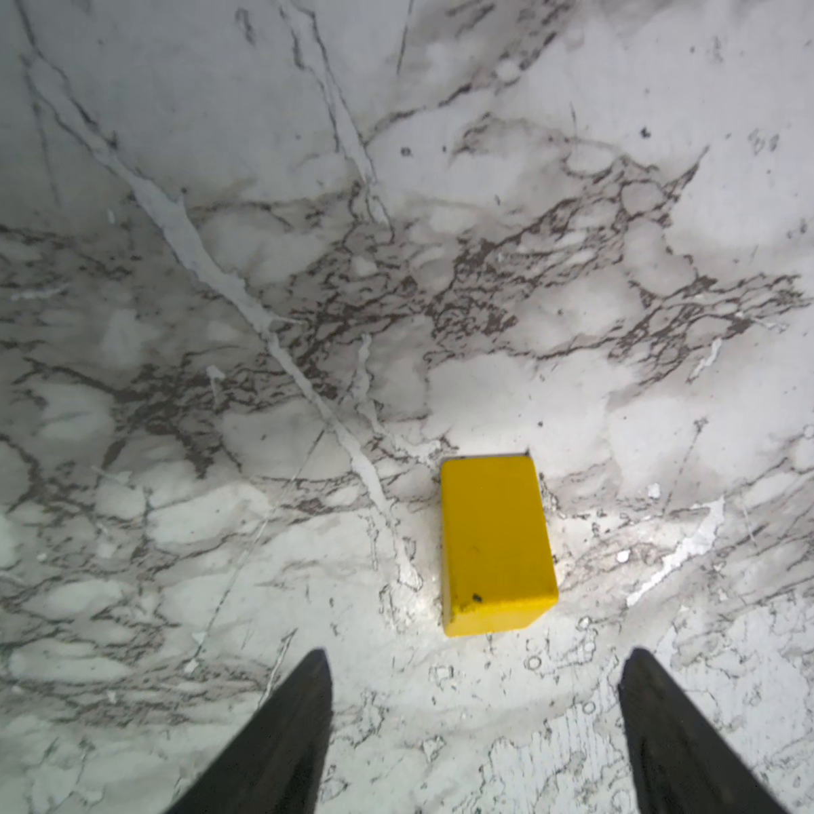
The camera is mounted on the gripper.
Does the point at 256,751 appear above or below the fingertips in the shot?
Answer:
below
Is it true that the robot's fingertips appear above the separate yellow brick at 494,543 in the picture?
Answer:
no
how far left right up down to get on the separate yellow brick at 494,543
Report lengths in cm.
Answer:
0.7 centimeters right and 0.1 centimeters up
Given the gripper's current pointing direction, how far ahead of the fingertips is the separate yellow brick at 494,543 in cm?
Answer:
3.8 centimeters
